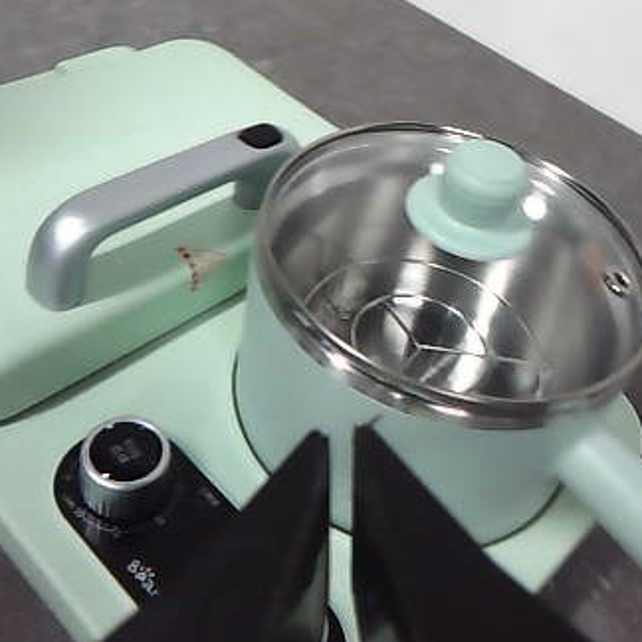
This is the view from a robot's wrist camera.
Along the tool's pointing axis, how far past the tip is the pot @ (458, 266) (metres)?
0.214 meters.
Identify whether the pot @ (458, 266) is left or right of the gripper in the image.
Right.
